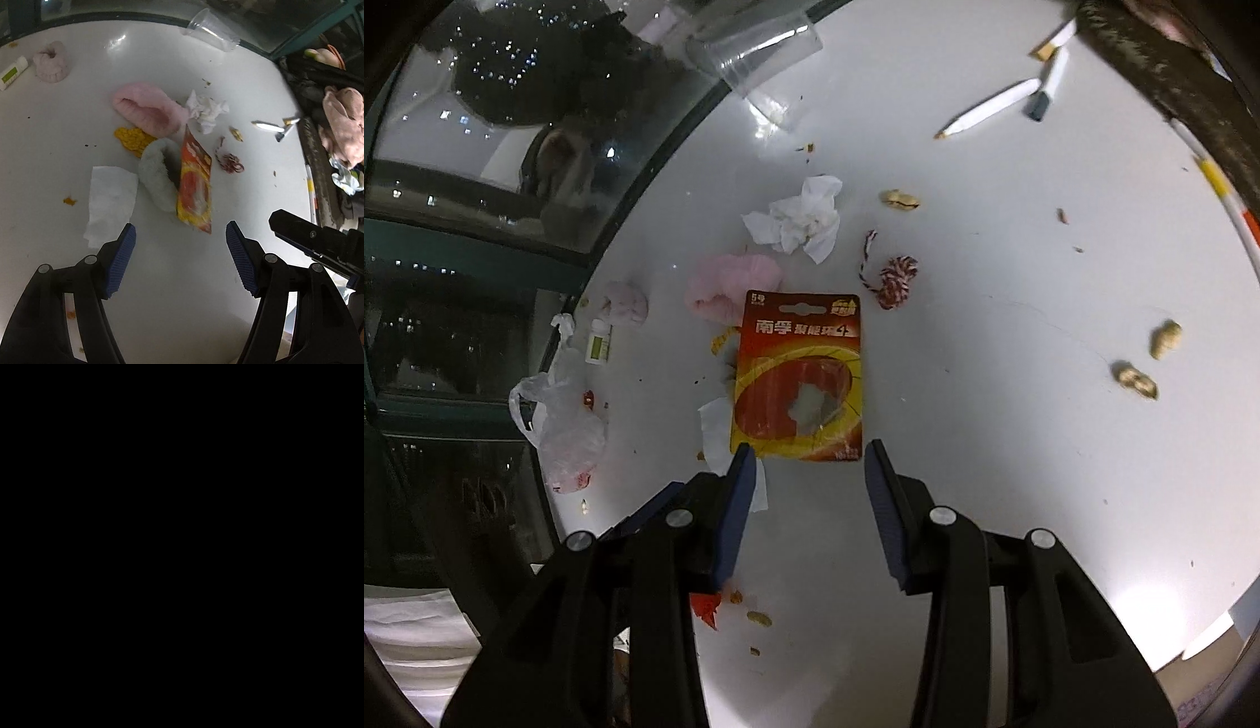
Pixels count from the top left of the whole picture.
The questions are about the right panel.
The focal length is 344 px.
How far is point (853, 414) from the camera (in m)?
0.22
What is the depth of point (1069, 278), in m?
0.16
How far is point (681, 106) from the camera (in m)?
0.36
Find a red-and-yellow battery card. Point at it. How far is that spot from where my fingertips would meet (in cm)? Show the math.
Where the fingertips would meet: pixel (811, 465), depth ≈ 12.9 cm
Red-and-yellow battery card: pixel (798, 375), depth ≈ 22.0 cm
Ahead = object depth - fingertip depth = 22.0 - 12.9 = 9.1 cm
Right of the fingertips ≈ -0.8 cm
Down from the fingertips ≈ -3.4 cm
Total distance = √(ahead² + right² + down²) = √(9.1² + (-0.8)² + (-3.4)²) = 9.7 cm
